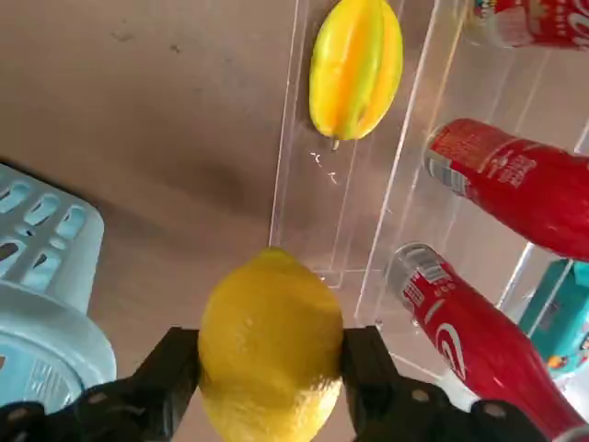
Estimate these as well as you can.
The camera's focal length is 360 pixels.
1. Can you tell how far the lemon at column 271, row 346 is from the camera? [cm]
Around 11.9 cm
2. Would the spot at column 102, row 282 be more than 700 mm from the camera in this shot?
Nope
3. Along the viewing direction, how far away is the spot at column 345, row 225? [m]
Around 0.379 m
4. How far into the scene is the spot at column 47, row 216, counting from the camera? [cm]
Around 23.9 cm
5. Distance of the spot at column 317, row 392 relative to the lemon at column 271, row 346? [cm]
Around 2.4 cm
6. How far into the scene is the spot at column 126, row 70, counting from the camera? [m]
Around 0.263 m
